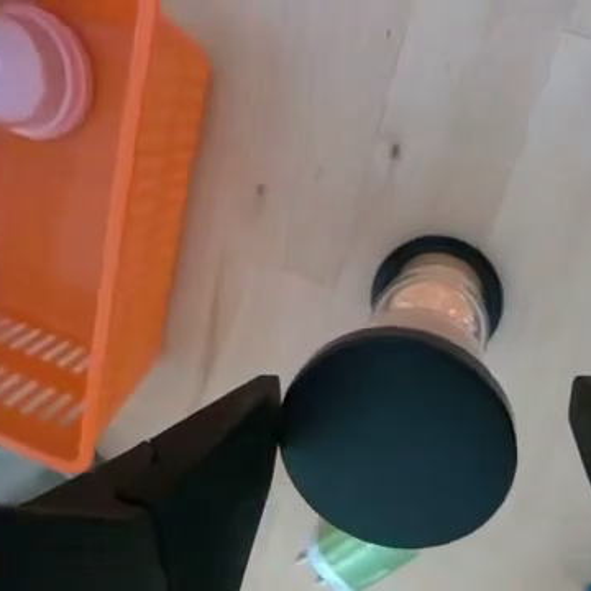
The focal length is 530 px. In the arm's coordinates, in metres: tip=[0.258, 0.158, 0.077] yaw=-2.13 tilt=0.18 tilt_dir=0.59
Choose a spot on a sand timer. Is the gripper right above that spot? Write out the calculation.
Sand timer: pixel (401, 448)
Where the gripper would land: (424, 393)
Gap right in the picture ~ -0.002 m
Gap up in the picture ~ -0.001 m
Picture right, in the arm's axes = (cos(yaw), sin(yaw)) = (cos(-2.13), sin(-2.13)) = (-0.531, -0.848)
Picture up, in the arm's axes = (-sin(yaw), cos(yaw)) = (0.848, -0.531)
Move = gap right * picture right + gap up * picture up = -0.002 * (-0.531, -0.848) + (-0.001) * (0.848, -0.531) = (0.000, 0.002) m
Target = tip + move = (0.258, 0.158) + (0.000, 0.002) = (0.258, 0.160) m
Distance to move = sqrt(0.000**2 + 0.002**2) = 0.002 m
Lined up (within 0.02 m)? 0.002 < 0.02, so yes
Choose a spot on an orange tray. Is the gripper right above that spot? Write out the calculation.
Orange tray: pixel (168, 197)
Where the gripper would land: (424, 393)
Gap right in the picture ~ -0.087 m
Gap up in the picture ~ 0.034 m
Picture right, in the arm's axes = (cos(yaw), sin(yaw)) = (cos(-2.13), sin(-2.13)) = (-0.531, -0.848)
Picture up, in the arm's axes = (-sin(yaw), cos(yaw)) = (0.848, -0.531)
Move = gap right * picture right + gap up * picture up = -0.087 * (-0.531, -0.848) + 0.034 * (0.848, -0.531) = (0.075, 0.056) m
Target = tip + move = (0.258, 0.158) + (0.075, 0.056) = (0.333, 0.214) m
Distance to move = sqrt(0.075**2 + 0.056**2) = 0.094 m
Lined up (within 0.02 m)? 0.094 >= 0.02, so no
